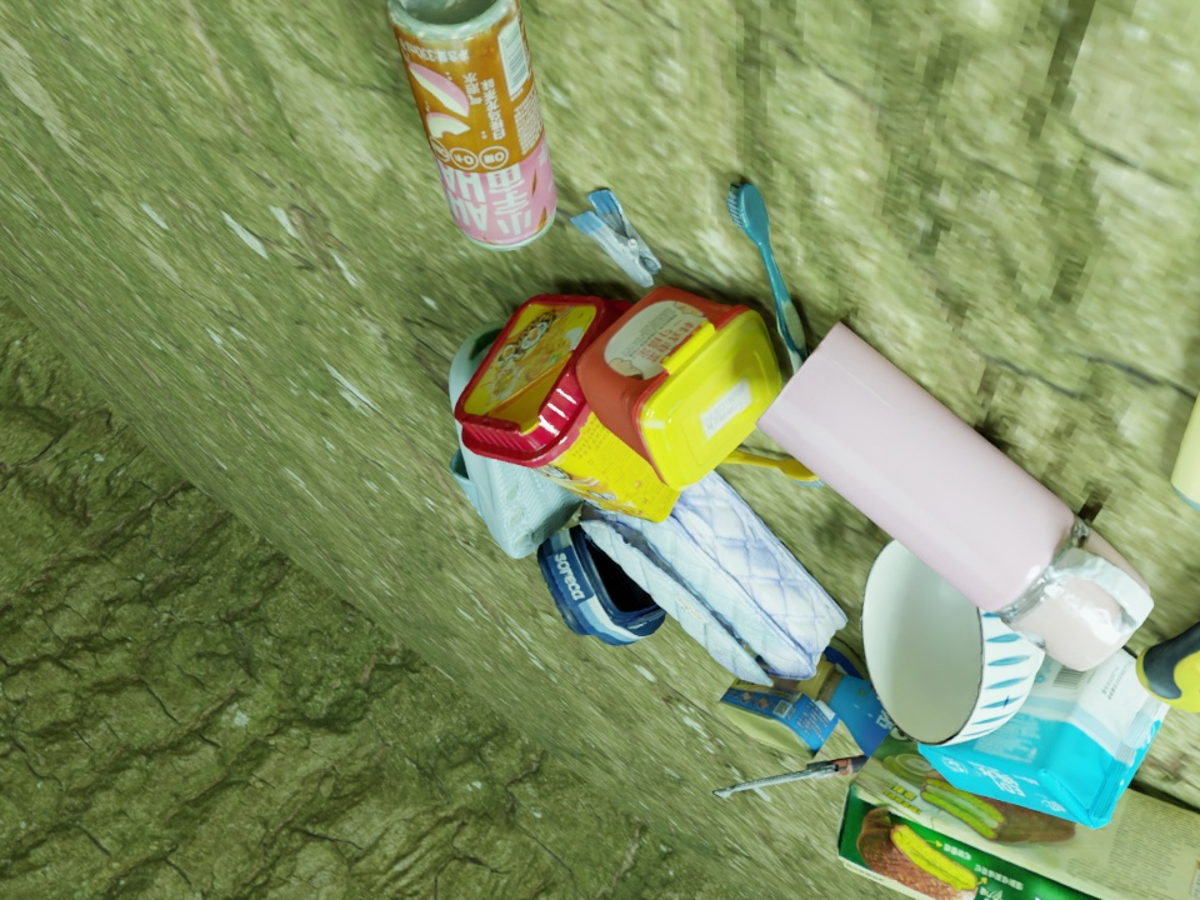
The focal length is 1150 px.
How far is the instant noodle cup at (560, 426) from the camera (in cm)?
71.3
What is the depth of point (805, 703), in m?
0.89
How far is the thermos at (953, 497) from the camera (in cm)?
54.2
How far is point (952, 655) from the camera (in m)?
0.60
